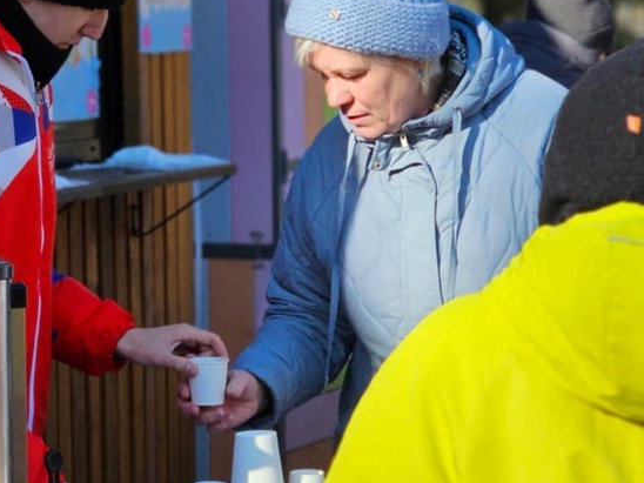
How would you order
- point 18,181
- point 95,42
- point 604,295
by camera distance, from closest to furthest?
1. point 604,295
2. point 18,181
3. point 95,42

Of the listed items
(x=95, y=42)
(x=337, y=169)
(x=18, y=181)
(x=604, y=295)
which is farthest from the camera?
(x=95, y=42)

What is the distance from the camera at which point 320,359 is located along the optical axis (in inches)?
215

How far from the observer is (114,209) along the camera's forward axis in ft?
30.2

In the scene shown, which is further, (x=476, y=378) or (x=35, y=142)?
(x=35, y=142)

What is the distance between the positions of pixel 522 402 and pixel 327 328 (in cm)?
224

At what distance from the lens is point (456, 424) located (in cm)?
328

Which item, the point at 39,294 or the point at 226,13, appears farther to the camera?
the point at 226,13

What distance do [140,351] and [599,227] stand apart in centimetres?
201

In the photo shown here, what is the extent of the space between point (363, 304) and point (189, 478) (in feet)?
15.9

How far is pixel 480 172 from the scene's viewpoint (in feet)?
17.0

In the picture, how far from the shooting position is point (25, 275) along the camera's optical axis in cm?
460

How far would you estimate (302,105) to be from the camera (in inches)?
430

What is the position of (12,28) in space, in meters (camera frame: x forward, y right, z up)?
(4.64, -0.48, 0.33)

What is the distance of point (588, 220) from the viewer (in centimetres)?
328

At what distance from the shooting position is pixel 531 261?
3.27m

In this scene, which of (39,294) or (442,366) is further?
(39,294)

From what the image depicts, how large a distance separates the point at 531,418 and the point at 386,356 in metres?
2.04

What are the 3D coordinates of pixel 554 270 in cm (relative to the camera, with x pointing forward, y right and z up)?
(321, 25, -3)

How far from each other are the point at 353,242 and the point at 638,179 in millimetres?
1890

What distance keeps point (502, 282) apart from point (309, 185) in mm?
2102

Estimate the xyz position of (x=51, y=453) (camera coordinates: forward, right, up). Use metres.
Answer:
(4.36, -0.39, -0.30)

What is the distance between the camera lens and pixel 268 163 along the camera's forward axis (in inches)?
420
